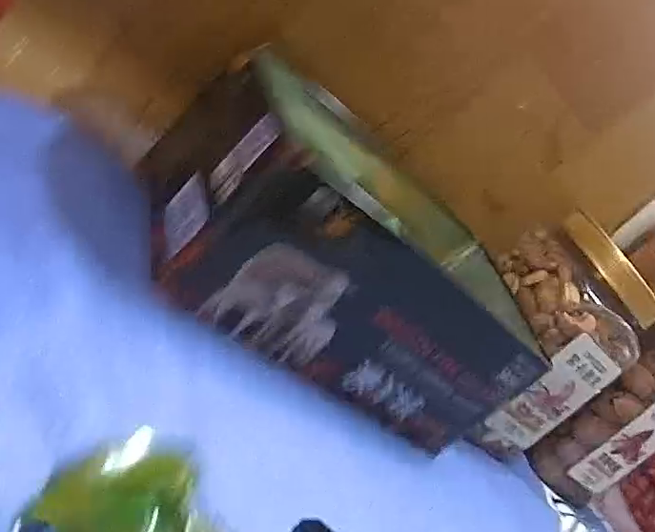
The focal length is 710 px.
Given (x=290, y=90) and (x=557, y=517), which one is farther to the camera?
(x=557, y=517)

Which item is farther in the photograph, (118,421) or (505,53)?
(505,53)

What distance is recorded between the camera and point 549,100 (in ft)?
1.372

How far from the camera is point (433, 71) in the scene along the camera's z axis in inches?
15.49

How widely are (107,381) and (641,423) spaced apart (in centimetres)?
39.7

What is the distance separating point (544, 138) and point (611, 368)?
0.492 ft

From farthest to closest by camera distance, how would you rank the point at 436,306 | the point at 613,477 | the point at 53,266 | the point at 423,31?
the point at 613,477
the point at 423,31
the point at 436,306
the point at 53,266

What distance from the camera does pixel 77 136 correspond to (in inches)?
12.13

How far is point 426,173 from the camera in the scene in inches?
17.26

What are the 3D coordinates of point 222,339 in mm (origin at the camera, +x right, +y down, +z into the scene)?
(-43, 30, 287)

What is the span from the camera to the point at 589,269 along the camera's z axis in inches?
16.58

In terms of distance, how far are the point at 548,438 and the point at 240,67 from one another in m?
0.335

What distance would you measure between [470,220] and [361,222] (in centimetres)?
21.0

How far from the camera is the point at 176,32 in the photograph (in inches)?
13.64

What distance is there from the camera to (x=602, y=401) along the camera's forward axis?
0.472 meters

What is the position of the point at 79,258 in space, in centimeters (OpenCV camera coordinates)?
(-8.9, -0.4, 24.7)

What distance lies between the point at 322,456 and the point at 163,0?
0.758 ft

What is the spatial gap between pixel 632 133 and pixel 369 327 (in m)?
0.261

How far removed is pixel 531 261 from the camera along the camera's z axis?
17.65 inches

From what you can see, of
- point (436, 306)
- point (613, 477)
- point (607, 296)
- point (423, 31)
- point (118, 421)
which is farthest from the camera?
point (613, 477)

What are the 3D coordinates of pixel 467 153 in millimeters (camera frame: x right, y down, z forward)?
(88, -70, 435)

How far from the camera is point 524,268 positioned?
0.449 meters

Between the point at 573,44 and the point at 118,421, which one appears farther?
the point at 573,44
